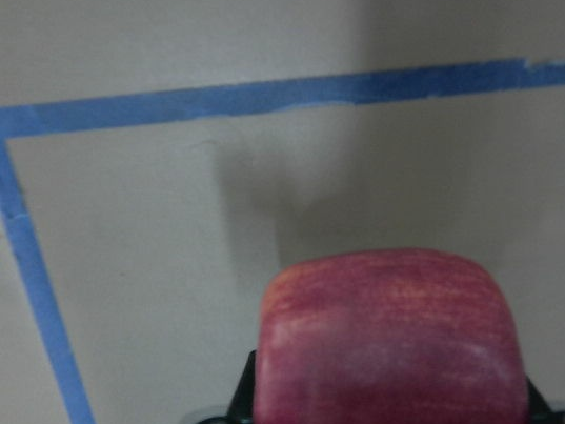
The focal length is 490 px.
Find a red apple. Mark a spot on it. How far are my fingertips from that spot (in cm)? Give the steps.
Where the fingertips would meet: pixel (377, 371), depth ≈ 16.0 cm
Red apple: pixel (389, 349), depth ≈ 12.5 cm
Ahead = object depth − fingertip depth = 12.5 − 16.0 = -3.5 cm
Right of the fingertips ≈ 0.0 cm
Down from the fingertips ≈ -1.8 cm
Straight-line distance = √(ahead² + right² + down²) = √((-3.5)² + 0.0² + (-1.8)²) = 3.9 cm
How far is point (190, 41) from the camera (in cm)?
17.4
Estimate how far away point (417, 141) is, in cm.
18.8
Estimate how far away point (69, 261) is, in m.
0.198
